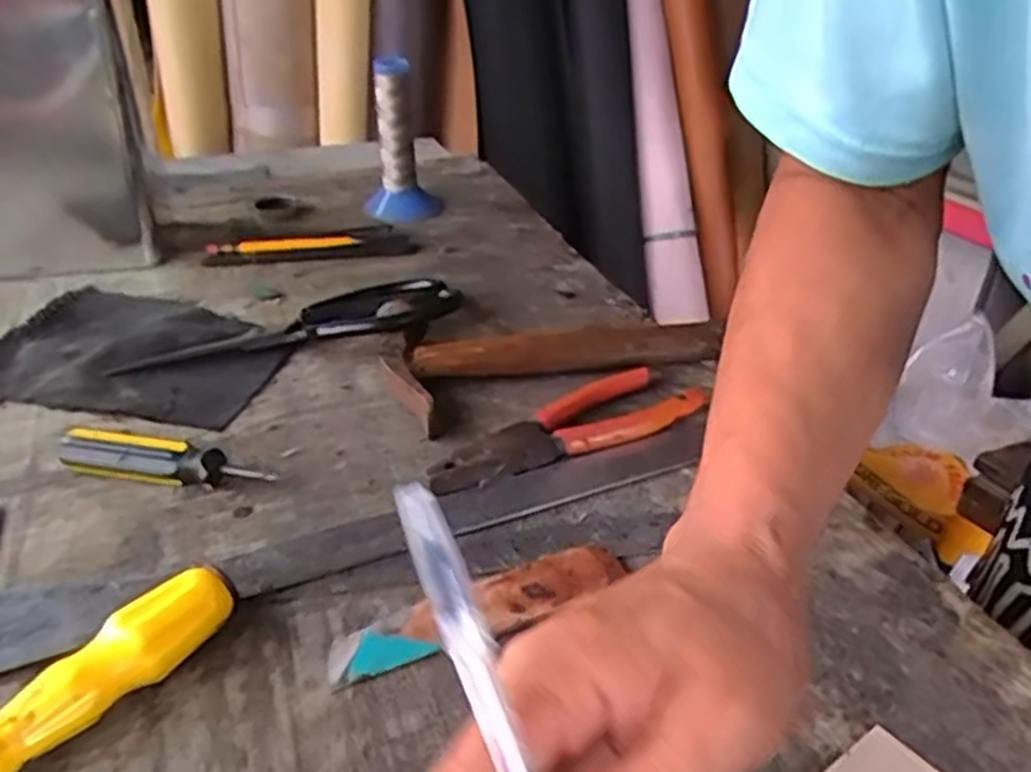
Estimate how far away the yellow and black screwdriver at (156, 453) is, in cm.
41.8
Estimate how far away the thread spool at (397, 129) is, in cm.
72.7
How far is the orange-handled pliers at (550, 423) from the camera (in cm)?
45.1
